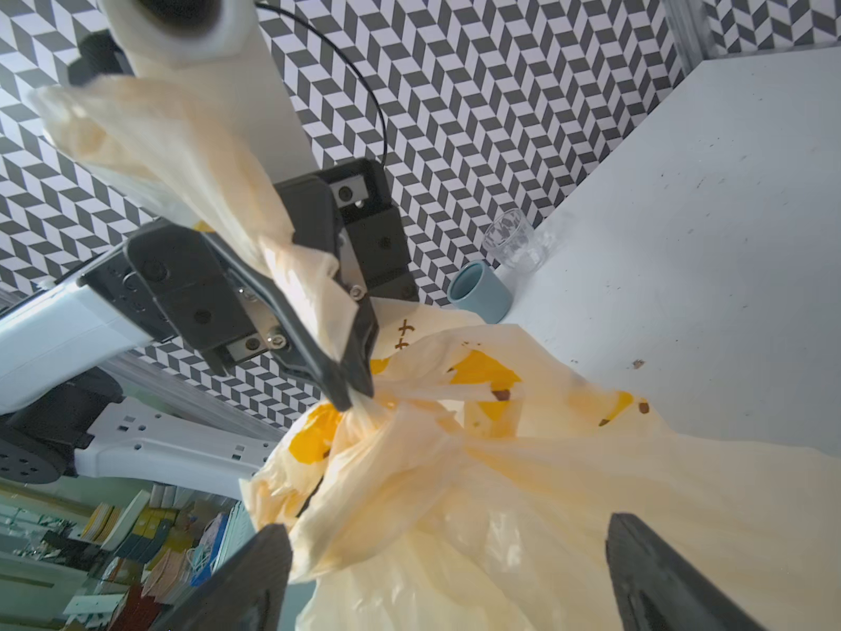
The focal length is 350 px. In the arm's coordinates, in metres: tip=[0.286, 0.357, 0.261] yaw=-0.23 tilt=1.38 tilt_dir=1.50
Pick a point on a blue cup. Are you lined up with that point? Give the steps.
Blue cup: at (480, 289)
Where the gripper would land if it went straight down: below the picture
Error right in the picture: about -0.066 m
Error up in the picture: about 0.389 m
Picture right, in the arm's axes = (cos(yaw), sin(yaw)) = (cos(-0.23), sin(-0.23)) = (0.974, -0.228)
Picture up, in the arm's axes = (-sin(yaw), cos(yaw)) = (0.228, 0.974)
Move = error right * picture right + error up * picture up = -0.066 * (0.974, -0.228) + 0.389 * (0.228, 0.974) = (0.024, 0.394) m
Goal = tip + move = (0.286, 0.357) + (0.024, 0.394) = (0.310, 0.751) m
Distance to move = sqrt(0.024^2 + 0.394^2) = 0.395 m
Lined up (within 0.02 m)? 0.395 >= 0.02, so no
